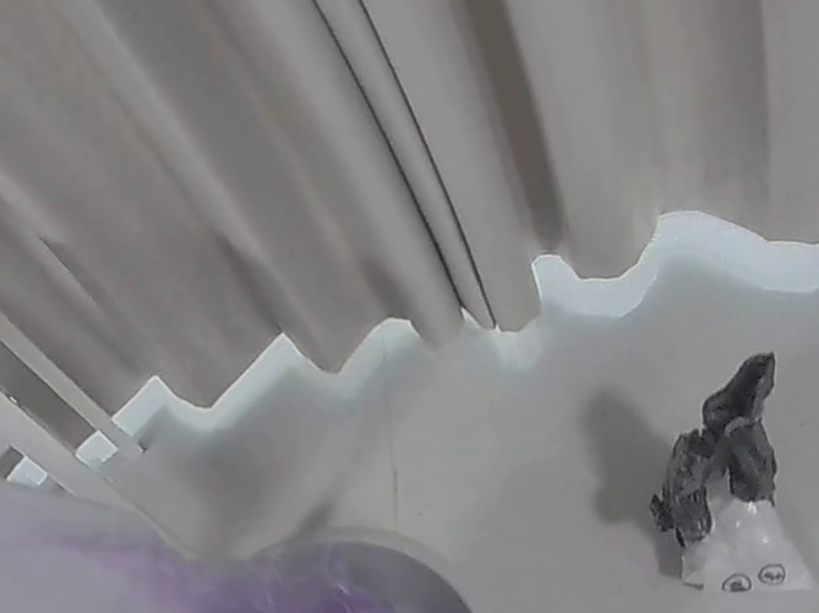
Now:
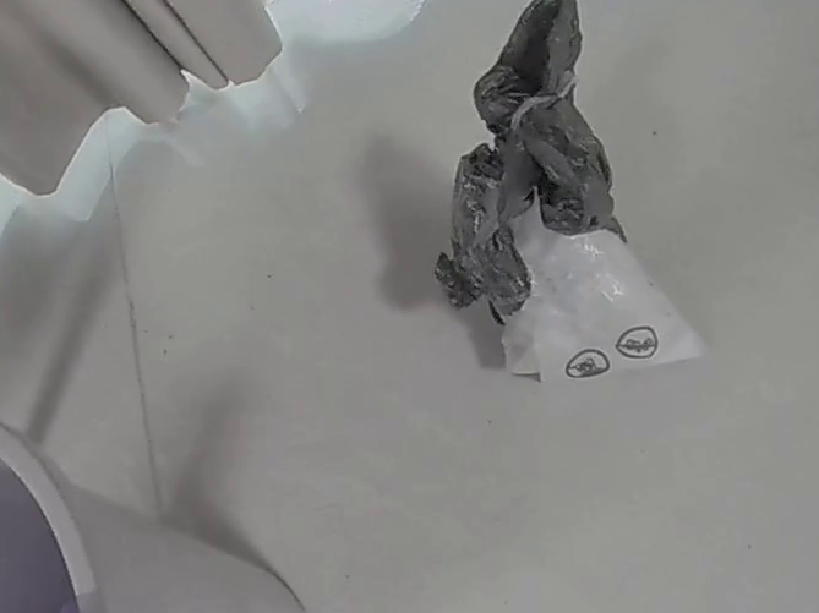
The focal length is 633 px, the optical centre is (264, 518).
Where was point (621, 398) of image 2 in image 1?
[756, 610]
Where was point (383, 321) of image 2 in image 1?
[591, 527]
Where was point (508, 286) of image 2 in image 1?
[695, 524]
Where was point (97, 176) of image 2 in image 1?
[369, 367]
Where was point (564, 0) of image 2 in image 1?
[769, 361]
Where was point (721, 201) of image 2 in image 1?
out of view
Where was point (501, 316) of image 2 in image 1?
[685, 542]
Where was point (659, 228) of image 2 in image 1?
[795, 497]
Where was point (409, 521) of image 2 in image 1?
out of view
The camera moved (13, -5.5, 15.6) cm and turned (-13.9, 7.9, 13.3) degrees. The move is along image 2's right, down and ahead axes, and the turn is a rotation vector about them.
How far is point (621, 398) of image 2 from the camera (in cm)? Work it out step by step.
Same point in image 1: (756, 610)
Lens distortion: too large to triangulate
Estimated depth ≈ 33.6 cm
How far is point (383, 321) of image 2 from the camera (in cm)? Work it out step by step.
Same point in image 1: (591, 527)
Lens distortion: too large to triangulate
Estimated depth ≈ 41.7 cm
